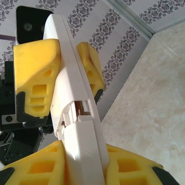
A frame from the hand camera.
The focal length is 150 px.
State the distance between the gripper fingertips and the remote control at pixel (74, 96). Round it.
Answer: My estimate: 0.04 m.
